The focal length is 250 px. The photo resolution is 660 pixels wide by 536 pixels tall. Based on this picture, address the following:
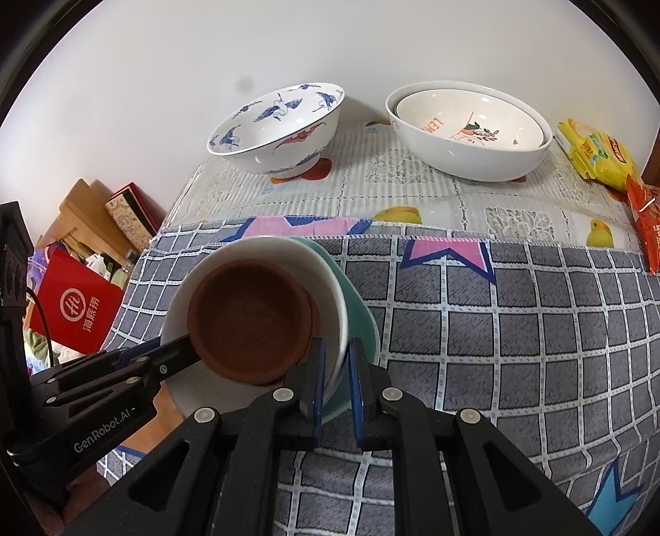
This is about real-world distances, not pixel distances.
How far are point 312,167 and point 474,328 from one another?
0.27m

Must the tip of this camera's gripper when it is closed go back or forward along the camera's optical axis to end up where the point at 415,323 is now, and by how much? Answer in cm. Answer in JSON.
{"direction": "forward", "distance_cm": 5.1}

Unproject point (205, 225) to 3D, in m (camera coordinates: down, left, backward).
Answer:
(-0.072, 0.169, -0.295)

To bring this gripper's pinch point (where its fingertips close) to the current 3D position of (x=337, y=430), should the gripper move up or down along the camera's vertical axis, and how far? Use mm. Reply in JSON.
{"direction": "down", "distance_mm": 66}

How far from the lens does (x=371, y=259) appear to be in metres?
0.21

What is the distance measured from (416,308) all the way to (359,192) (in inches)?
5.61

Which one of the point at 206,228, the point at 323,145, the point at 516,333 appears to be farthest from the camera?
the point at 206,228

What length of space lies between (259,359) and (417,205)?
19.5cm

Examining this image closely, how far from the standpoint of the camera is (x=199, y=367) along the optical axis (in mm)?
140

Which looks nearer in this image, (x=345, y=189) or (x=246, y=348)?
(x=246, y=348)

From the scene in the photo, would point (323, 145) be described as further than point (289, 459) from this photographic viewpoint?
Yes

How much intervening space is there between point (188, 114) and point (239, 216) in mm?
285

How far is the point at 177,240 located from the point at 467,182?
0.37 m

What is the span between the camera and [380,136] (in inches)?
12.31

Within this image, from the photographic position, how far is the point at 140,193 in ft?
1.70

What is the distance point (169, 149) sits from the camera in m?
0.41

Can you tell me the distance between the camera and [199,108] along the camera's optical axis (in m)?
0.33

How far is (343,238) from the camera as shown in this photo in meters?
0.22

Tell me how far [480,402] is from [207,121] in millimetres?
549

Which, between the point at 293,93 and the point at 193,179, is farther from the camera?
the point at 193,179

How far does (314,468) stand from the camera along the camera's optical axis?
5.34 inches

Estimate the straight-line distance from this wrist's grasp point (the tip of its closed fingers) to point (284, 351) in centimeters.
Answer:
3.1

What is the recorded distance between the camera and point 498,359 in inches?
5.95

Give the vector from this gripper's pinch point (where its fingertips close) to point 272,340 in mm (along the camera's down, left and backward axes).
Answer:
(-3, 37, -10)

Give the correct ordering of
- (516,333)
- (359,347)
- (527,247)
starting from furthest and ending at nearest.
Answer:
(527,247), (516,333), (359,347)

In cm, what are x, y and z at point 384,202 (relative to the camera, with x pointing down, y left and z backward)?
(-8.0, -4.9, -24.6)

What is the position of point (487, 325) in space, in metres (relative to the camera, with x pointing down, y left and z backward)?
(0.034, -0.115, -0.165)
